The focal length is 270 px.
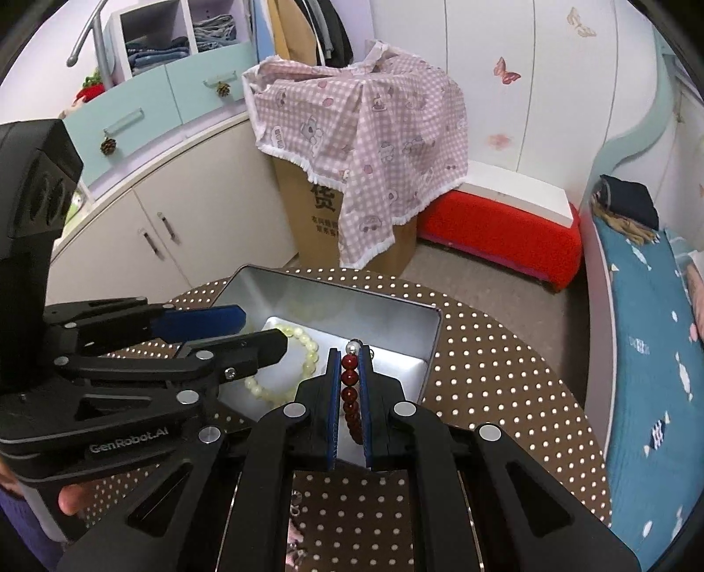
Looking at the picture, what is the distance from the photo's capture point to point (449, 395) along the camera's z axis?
17.6 cm

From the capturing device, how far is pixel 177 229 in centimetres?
70.6

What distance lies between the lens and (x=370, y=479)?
145 millimetres

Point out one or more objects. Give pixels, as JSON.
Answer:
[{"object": "red bead bracelet", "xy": [350, 387]}]

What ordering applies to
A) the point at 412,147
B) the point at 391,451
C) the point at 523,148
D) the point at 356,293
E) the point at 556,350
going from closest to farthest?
the point at 391,451 < the point at 356,293 < the point at 412,147 < the point at 556,350 < the point at 523,148

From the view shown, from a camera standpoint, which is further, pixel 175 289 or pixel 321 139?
pixel 175 289

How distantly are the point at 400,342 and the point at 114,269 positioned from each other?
0.785m

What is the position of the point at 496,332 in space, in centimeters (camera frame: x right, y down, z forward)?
(12.6, 3.2, 20.2)

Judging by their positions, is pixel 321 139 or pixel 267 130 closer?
pixel 321 139

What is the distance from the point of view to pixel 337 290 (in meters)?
0.168

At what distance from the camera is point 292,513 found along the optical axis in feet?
0.435

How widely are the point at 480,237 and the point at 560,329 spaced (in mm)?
552

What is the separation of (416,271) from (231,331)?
1.154m

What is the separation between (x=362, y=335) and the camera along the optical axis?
20.1 cm

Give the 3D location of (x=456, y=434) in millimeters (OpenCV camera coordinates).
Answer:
(34, 43, 70)

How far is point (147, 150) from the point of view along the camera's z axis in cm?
58.8

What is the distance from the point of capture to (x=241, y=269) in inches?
7.30

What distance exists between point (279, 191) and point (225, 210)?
26.0 centimetres
